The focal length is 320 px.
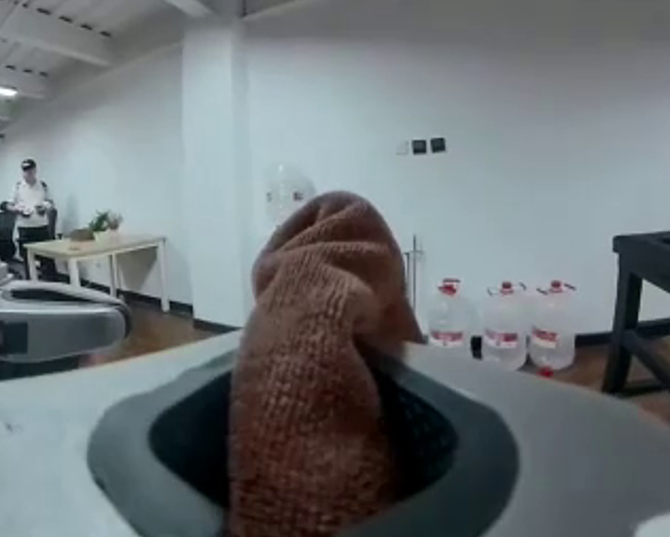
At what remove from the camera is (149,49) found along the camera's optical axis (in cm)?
225.2

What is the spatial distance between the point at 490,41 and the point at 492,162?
73.9 cm

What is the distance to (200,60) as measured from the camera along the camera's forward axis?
6.400 ft

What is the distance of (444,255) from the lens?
195.7cm

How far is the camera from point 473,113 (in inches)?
65.79

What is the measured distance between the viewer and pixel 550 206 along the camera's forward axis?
167.6 centimetres

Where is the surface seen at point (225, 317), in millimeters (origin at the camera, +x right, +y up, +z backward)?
(-804, -386, -2376)

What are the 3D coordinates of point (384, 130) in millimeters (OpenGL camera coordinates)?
(326, 846, -1863)

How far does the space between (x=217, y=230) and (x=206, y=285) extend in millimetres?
449

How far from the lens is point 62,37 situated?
1856mm

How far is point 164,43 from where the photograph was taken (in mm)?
2183

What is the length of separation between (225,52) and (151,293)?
2375mm

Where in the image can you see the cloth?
[310,355]

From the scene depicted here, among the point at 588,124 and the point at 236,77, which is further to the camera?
the point at 236,77

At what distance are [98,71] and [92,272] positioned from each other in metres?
2.34

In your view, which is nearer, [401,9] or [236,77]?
[401,9]

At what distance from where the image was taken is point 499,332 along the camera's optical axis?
1.81 m

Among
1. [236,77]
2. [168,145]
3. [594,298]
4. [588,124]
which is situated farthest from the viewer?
[168,145]
